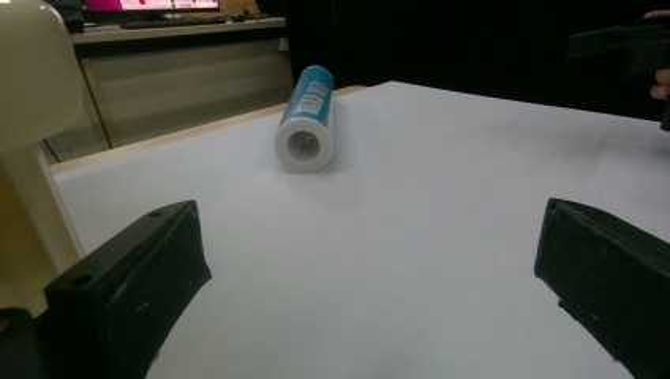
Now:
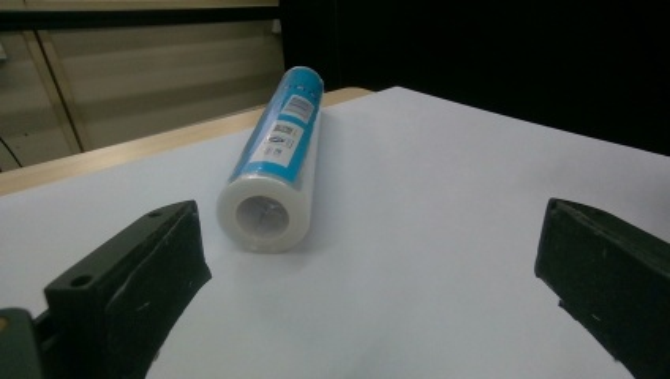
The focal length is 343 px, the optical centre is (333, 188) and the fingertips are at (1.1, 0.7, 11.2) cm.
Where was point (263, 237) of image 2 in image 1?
[303, 162]
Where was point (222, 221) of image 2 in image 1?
[277, 151]
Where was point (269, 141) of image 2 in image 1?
[303, 103]
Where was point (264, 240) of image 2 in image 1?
[305, 164]
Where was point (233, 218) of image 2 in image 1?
[284, 148]
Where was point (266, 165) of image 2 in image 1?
[304, 113]
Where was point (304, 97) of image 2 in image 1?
[321, 83]
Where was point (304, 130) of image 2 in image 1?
[323, 100]
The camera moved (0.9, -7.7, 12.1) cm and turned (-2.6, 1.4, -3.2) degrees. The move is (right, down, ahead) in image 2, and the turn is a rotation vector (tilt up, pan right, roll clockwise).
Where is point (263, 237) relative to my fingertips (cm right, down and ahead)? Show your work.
Same point in image 1: (303, 162)
Lens distortion: small
Corrected for the turn = (303, 162) rotated by (2.6, -1.4, 3.2) degrees = (296, 144)
Shift in y = 144 - 237 = -93 px
Pixels from centre = 144 - 188 = -44 px
Depth = (focal length * move down - pixels from centre * move ahead) / shift = (343 * (-7.7) - (-44) * 12.1) / (-93) = (-2641.1 - (-532.4)) / (-93) = -2108.7 / (-93) = 22.7 cm
Right of the camera = (x - centre x) * depth / focal length = (263 - 333) * 22.7 / 343 = -4.6 cm
Down from the camera = (y - centre y) * depth / focal length = (237 - 188) * 22.7 / 343 = 3.2 cm
From the fingertips = (right, down, depth) - fingertips = (-4.6, 3.2, 22.7) - (1.1, 0.7, 11.2) = (-5.7, 2.5, 11.5) cm
Would the fingertips close on that exact spot? no
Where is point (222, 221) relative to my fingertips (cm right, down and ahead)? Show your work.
Same point in image 1: (277, 151)
Lens distortion: small
Corrected for the turn = (277, 151) rotated by (2.6, -1.4, 3.2) degrees = (271, 132)
Shift in y = 132 - 221 = -89 px
Pixels from centre = 132 - 188 = -56 px
Depth = (focal length * move down - pixels from centre * move ahead) / shift = (343 * (-7.7) - (-56) * 12.1) / (-89) = (-2641.1 - (-677.6)) / (-89) = -1963.5 / (-89) = 22.1 cm
Right of the camera = (x - centre x) * depth / focal length = (222 - 333) * 22.1 / 343 = -7.2 cm
Down from the camera = (y - centre y) * depth / focal length = (221 - 188) * 22.1 / 343 = 2.1 cm
From the fingertips = (right, down, depth) - fingertips = (-7.2, 2.1, 22.1) - (1.1, 0.7, 11.2) = (-8.3, 1.4, 10.9) cm
Would the fingertips close on that exact spot? no
